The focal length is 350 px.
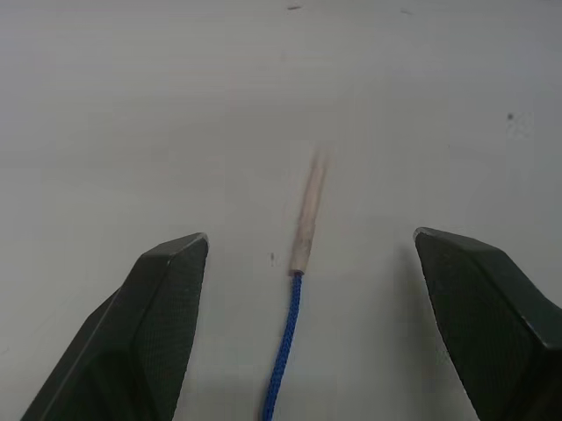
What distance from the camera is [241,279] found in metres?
0.102

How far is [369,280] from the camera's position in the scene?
0.338 feet

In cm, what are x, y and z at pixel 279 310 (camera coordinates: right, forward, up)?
(0.0, 9.8, -2.9)

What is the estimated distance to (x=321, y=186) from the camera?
120 millimetres

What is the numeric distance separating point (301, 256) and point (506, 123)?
103mm

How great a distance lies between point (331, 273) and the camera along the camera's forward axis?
10.4cm

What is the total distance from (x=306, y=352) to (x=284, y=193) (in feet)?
0.167

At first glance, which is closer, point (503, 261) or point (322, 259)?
point (503, 261)

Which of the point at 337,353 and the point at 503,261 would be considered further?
the point at 337,353

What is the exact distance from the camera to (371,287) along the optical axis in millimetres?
102

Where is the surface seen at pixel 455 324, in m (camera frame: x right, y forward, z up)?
(0.039, 0.077, -0.026)

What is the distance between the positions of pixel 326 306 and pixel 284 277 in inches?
0.58

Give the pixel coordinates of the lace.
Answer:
[287, 342]

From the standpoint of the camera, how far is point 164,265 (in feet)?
0.233

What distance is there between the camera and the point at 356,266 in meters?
0.105

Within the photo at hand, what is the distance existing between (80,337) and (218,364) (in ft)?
0.129

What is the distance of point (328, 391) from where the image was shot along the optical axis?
8.7cm
